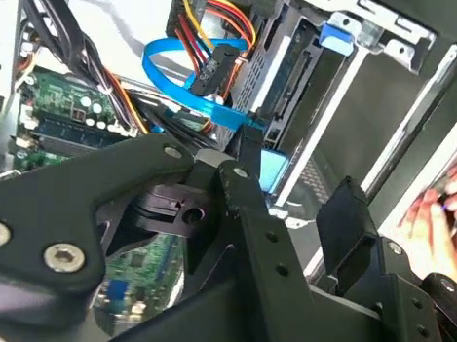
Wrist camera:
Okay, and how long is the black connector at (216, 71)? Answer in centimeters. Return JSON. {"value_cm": 2.4}
